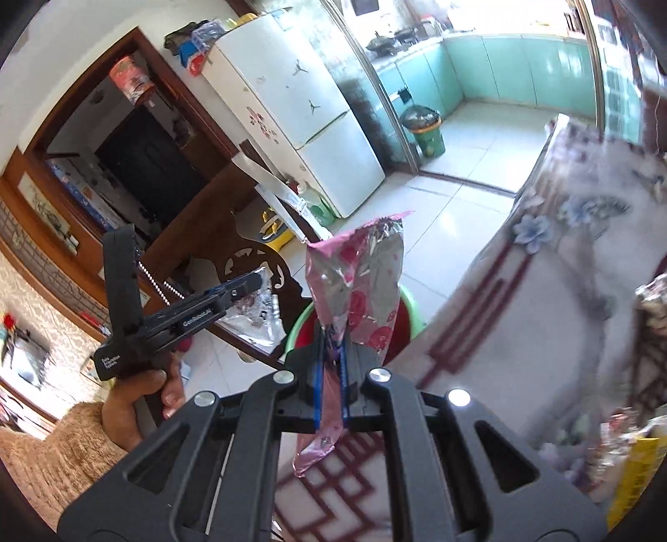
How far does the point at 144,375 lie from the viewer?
142mm

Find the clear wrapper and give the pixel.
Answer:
(259, 313)

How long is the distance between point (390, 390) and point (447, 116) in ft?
8.668

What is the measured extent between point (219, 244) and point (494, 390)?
0.583 meters

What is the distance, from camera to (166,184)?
2658mm

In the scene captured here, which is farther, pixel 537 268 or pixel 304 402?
pixel 537 268

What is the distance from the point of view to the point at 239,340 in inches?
24.68

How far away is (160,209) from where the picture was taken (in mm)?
2752

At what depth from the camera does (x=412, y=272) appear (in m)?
1.221

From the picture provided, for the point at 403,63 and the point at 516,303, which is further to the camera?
the point at 403,63

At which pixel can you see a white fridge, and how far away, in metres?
(300, 113), 1.288 metres

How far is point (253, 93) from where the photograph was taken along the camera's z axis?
44.12 inches

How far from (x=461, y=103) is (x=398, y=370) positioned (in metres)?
2.806

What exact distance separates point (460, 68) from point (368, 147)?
1.518 metres

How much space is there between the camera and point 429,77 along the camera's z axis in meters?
1.699

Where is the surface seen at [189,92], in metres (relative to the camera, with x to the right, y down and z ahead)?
(-1.001, -1.189, 1.309)

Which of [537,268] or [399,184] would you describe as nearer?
[537,268]

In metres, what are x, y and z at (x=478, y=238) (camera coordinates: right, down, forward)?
(0.728, -0.114, 1.123)

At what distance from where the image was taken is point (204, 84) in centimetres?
132.9
